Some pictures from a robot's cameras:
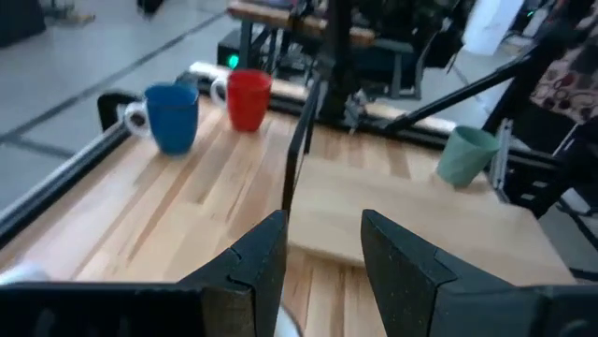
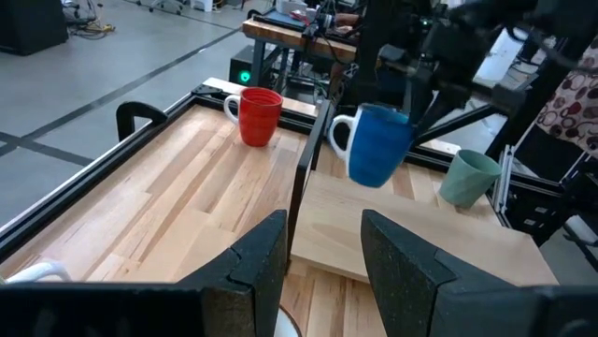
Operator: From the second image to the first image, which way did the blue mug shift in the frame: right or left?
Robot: Left
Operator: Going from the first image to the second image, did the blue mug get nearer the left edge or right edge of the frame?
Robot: Right edge
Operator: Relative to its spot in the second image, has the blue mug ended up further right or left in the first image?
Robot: Left
